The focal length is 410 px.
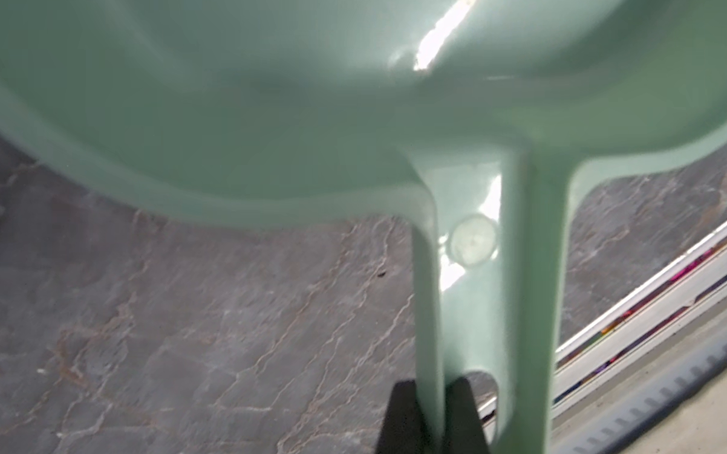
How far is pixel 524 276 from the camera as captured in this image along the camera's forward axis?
0.260 ft

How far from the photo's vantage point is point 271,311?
0.472 ft

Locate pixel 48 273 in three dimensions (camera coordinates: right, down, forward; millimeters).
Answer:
(-81, 10, 122)

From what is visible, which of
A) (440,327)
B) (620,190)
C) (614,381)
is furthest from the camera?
(614,381)

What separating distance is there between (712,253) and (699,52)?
0.142m

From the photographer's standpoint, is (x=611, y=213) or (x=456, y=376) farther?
(x=611, y=213)

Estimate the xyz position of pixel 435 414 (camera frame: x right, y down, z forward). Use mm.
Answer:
(14, 32, 80)

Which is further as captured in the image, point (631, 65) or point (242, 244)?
point (242, 244)

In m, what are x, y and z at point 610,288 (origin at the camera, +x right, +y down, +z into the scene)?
(0.108, 0.025, 0.167)

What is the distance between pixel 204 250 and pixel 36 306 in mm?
46

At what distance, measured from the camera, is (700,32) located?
0.076 metres

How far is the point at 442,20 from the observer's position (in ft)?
0.268

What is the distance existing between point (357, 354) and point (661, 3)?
0.145 m

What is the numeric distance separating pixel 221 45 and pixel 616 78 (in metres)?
0.085

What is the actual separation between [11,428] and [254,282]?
0.095m

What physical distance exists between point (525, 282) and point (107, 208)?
101mm

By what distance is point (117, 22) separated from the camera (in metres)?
0.072

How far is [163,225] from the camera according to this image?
11.7 centimetres

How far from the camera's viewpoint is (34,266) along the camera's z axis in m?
0.120

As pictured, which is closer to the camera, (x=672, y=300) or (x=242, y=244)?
(x=242, y=244)

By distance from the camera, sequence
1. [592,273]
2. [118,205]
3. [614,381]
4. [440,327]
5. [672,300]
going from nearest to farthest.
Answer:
[440,327] → [118,205] → [592,273] → [672,300] → [614,381]

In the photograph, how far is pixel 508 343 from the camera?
0.086 metres

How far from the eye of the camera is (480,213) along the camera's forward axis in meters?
0.074
